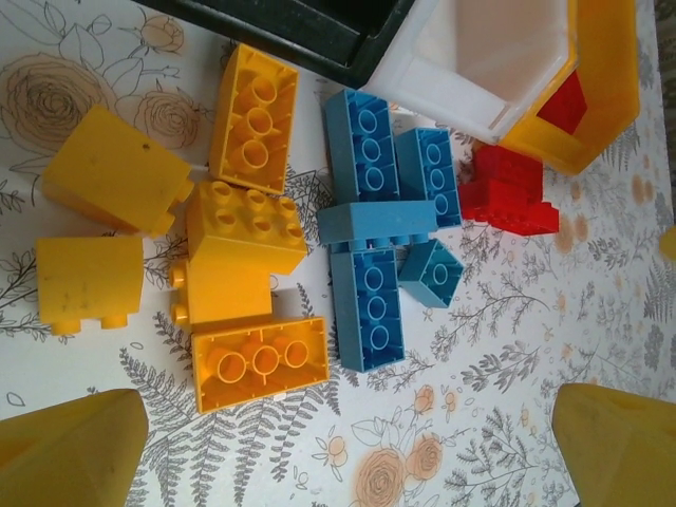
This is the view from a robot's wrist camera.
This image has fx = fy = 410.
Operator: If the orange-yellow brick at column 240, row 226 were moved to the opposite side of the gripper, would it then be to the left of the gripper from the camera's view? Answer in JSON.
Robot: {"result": "no"}
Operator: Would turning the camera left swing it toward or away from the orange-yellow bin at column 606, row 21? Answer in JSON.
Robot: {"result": "away from"}
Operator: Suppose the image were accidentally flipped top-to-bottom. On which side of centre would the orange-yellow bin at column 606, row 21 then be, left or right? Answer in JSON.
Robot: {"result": "right"}
